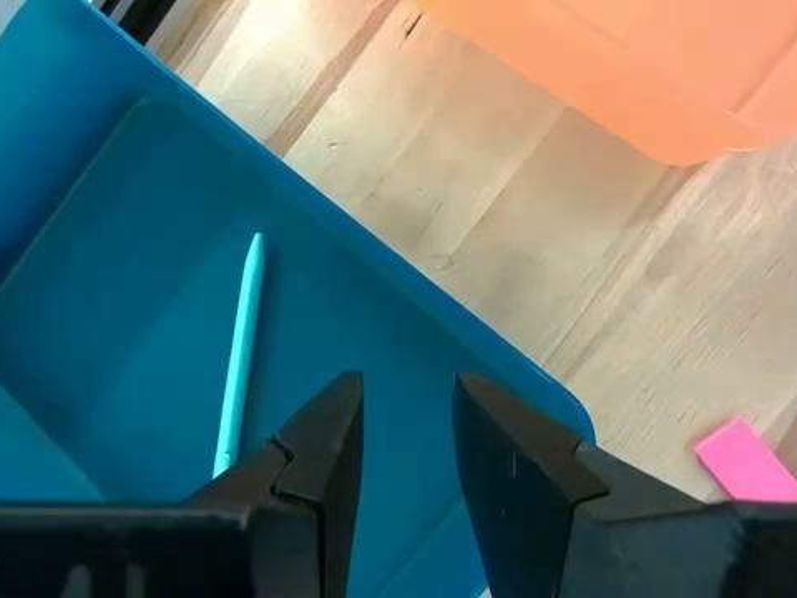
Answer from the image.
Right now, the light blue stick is 147 mm from the gripper tips.
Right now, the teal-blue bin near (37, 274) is 239 mm from the gripper tips.
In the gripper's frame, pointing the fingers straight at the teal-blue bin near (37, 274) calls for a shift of 176 mm to the left and 22 mm down.
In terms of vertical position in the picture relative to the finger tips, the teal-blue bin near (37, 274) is further up.
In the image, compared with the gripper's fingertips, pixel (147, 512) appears lower.
